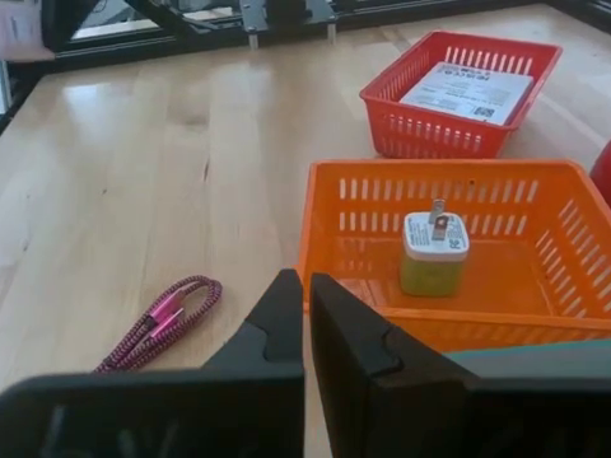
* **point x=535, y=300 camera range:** 24.9cm
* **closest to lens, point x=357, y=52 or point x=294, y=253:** Point x=294, y=253
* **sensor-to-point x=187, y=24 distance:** 55.2cm
